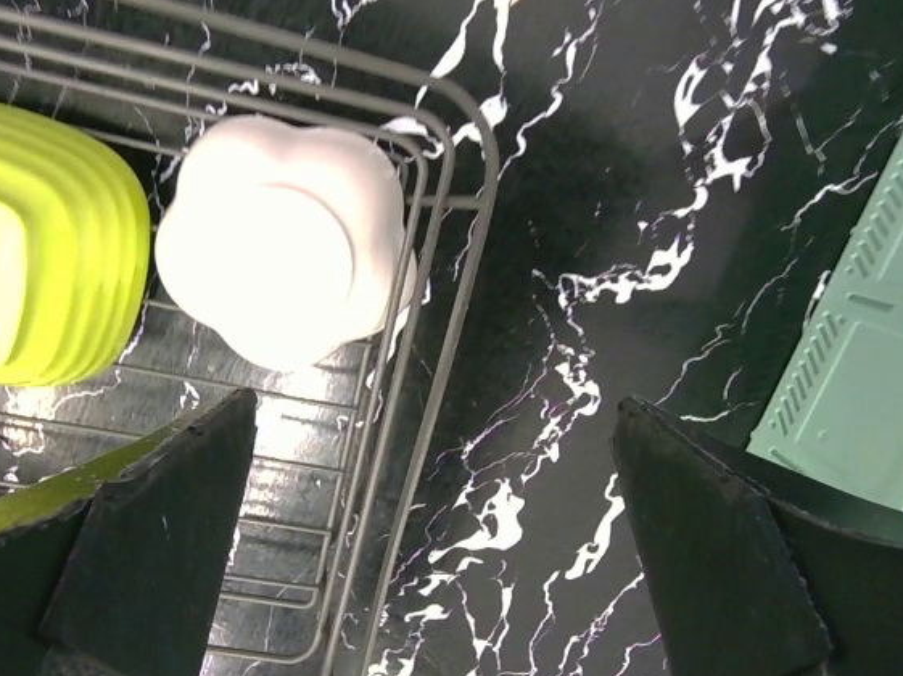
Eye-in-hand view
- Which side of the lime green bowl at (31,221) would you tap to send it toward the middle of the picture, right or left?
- Left
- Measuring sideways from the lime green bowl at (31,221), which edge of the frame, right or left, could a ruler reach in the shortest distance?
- Left
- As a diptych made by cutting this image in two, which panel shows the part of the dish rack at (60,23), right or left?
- Left
